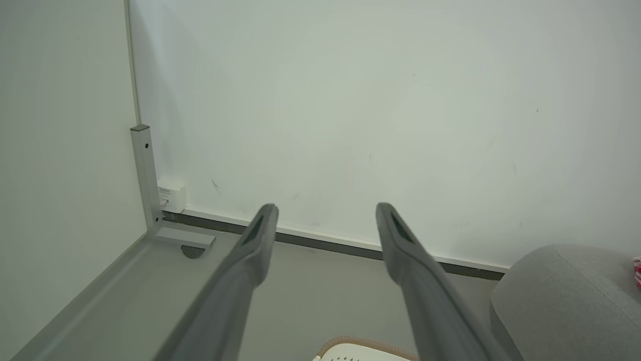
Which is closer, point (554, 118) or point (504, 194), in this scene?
point (554, 118)

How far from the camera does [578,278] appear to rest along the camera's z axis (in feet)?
1.555

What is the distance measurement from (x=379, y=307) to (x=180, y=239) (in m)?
0.620

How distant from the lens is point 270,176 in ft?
2.530

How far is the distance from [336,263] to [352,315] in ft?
0.640

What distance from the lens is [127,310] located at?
0.565 metres

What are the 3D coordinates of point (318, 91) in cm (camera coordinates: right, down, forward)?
(-0.8, -26.9, 65.0)

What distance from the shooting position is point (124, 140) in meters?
0.547

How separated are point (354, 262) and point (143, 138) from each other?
0.722 meters

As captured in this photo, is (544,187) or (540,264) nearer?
(540,264)

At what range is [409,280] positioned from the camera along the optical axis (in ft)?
0.251

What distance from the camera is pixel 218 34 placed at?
0.603 m

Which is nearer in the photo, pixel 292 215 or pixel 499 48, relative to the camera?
pixel 499 48

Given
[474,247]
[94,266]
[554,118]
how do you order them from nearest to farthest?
1. [94,266]
2. [554,118]
3. [474,247]

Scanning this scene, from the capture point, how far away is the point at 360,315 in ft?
2.227

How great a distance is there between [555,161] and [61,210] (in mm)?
1202

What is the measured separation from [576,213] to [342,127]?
0.822 meters

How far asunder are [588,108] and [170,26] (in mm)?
1123

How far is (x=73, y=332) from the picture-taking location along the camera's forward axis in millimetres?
492

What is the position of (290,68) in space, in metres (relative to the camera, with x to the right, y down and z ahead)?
(-0.079, -0.319, 0.631)

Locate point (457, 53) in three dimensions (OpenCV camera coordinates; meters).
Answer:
(0.338, -0.341, 0.590)

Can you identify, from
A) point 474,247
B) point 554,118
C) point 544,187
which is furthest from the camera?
point 474,247

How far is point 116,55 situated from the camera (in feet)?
1.586
